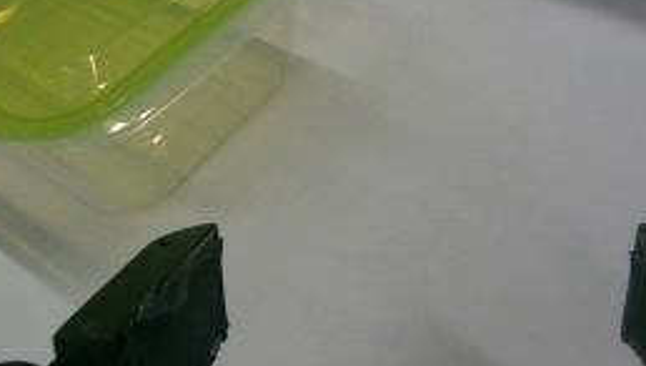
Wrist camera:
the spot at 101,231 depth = 6.7 inches
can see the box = yes
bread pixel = not in frame
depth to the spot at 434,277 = 5.8 inches
